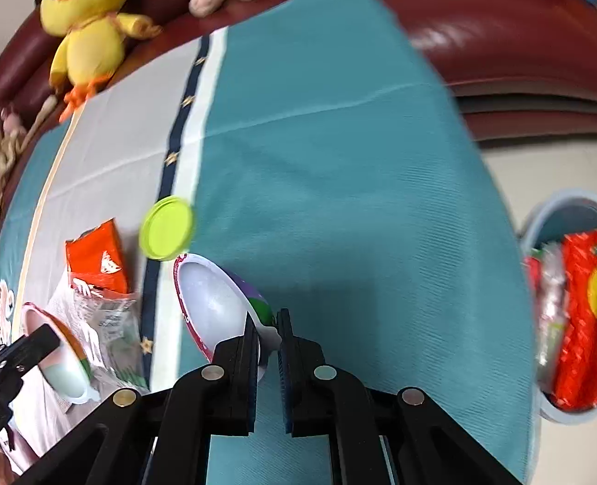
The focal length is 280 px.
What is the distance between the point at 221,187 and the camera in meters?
0.223

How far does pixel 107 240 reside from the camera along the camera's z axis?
0.188m

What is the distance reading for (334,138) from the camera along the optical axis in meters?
0.206

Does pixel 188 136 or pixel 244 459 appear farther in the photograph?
pixel 188 136

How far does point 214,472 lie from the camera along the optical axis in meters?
0.144

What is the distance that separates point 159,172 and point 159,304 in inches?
5.29

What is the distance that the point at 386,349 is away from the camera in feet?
0.483

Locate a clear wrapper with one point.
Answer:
(110, 319)

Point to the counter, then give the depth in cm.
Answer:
(340, 158), 19.8 cm

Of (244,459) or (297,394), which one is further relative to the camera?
(244,459)

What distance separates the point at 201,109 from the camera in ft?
0.889

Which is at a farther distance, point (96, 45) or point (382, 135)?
point (96, 45)

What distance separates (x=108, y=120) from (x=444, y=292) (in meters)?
0.483

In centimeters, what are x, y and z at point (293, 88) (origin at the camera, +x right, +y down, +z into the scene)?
(-0.2, -14.4, 24.0)

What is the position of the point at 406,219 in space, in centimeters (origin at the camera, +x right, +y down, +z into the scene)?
(6.7, -1.4, 16.6)

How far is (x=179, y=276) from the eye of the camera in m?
0.134

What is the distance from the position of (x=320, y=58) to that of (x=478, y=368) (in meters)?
0.289

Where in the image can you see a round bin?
[567, 199]

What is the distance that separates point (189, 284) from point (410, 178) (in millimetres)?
147

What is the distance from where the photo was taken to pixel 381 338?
0.150 m
